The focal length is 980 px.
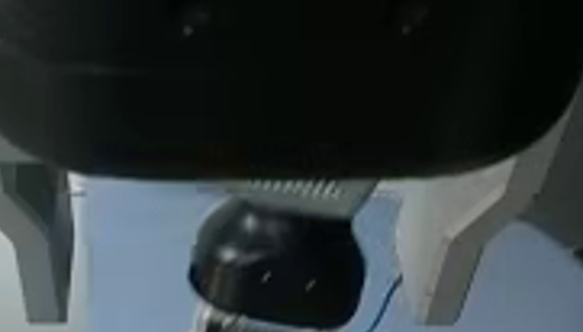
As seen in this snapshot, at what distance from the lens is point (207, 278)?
39.8 cm

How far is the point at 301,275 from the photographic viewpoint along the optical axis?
0.392 metres

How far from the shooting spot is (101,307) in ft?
3.132

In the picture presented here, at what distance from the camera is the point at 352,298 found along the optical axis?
1.318ft

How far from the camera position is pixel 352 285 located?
1.314 ft

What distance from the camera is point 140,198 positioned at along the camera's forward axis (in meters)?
1.158

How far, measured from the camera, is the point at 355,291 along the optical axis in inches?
15.83

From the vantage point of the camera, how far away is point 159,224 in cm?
112.4
